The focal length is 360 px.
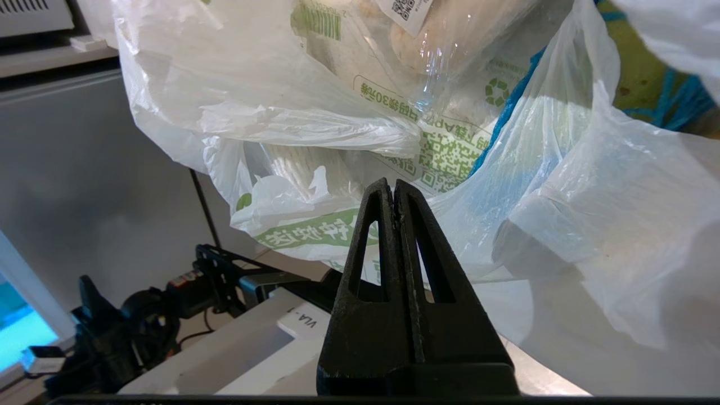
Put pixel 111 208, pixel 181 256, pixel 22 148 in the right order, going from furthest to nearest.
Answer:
pixel 181 256 > pixel 111 208 > pixel 22 148

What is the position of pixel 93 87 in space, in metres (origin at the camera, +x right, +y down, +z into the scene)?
(-0.519, -0.223, 0.699)

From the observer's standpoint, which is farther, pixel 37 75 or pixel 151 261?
pixel 151 261

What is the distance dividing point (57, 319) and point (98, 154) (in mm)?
382

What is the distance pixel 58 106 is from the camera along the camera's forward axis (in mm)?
666

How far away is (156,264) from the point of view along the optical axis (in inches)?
34.38

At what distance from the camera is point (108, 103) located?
719 millimetres

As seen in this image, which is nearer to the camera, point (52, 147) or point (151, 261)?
point (52, 147)

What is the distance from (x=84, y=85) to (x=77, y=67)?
0.282ft

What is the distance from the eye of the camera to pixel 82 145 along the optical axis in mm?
701

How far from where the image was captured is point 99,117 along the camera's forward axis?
2.334ft

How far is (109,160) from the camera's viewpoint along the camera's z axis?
743 mm

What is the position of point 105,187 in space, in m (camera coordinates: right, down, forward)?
(-0.530, -0.031, 0.750)

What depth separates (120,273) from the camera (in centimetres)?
81.8

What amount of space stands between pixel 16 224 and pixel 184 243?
321 millimetres

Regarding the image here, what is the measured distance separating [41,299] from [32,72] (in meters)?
0.459

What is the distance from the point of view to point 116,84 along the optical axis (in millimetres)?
727

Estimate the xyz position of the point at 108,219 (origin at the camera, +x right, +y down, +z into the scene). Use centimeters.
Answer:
(-53.8, 3.6, 77.1)

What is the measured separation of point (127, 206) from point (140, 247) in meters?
0.108

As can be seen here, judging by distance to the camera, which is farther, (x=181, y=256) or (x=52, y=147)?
(x=181, y=256)

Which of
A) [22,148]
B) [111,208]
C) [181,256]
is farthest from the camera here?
[181,256]

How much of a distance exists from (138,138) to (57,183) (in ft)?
0.551

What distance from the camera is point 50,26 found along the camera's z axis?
2.404ft
